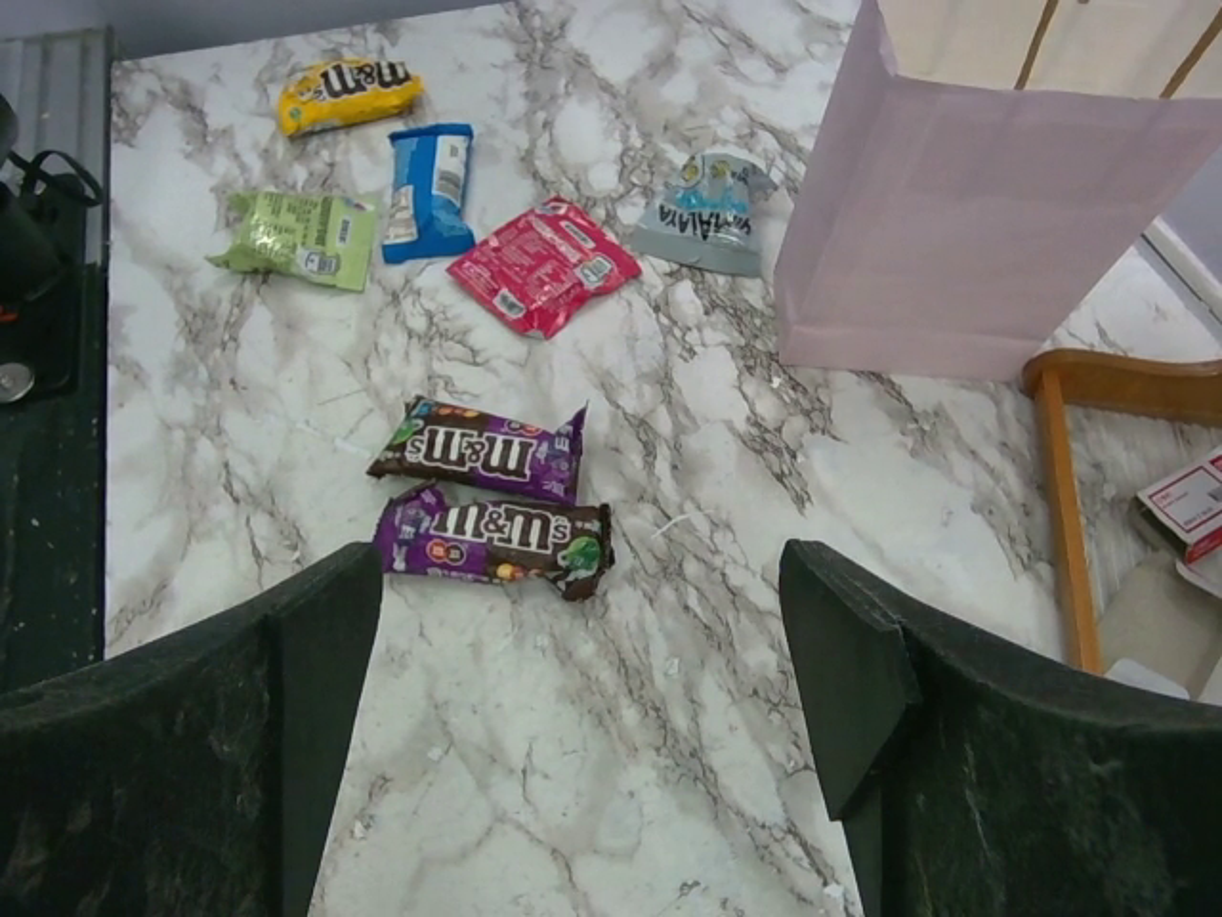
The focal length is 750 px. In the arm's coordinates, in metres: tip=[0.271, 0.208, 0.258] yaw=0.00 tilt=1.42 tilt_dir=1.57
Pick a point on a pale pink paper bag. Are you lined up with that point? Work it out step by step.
Pale pink paper bag: pixel (961, 214)
Going straight down, the gripper lands at: (576, 766)
Gap right in the picture: about 0.179 m
Gap up in the picture: about 0.221 m
Picture right, in the arm's axes = (cos(yaw), sin(yaw)) = (cos(0.00), sin(0.00)) = (1.000, 0.000)
Picture up, in the arm's axes = (-sin(yaw), cos(yaw)) = (0.000, 1.000)
Move = gap right * picture right + gap up * picture up = 0.179 * (1.000, 0.000) + 0.221 * (0.000, 1.000) = (0.179, 0.221) m
New position = tip + move = (0.271, 0.208) + (0.179, 0.221) = (0.450, 0.429) m
Length of the move = sqrt(0.179^2 + 0.221^2) = 0.284 m
Lined up (within 0.02 m)? 0.284 >= 0.02, so no
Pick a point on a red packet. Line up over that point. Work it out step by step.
Red packet: pixel (548, 258)
Going straight down, the gripper lands at: (576, 766)
Gap right in the picture: about -0.023 m
Gap up in the picture: about 0.316 m
Picture right, in the arm's axes = (cos(yaw), sin(yaw)) = (cos(0.00), sin(0.00)) = (1.000, 0.000)
Picture up, in the arm's axes = (-sin(yaw), cos(yaw)) = (0.000, 1.000)
Move = gap right * picture right + gap up * picture up = -0.023 * (1.000, 0.000) + 0.316 * (0.000, 1.000) = (-0.023, 0.316) m
New position = tip + move = (0.271, 0.208) + (-0.023, 0.316) = (0.248, 0.524) m
Length of the move = sqrt((-0.023)^2 + 0.316^2) = 0.317 m
Already lined up (within 0.02 m)? 0.317 >= 0.02, so no
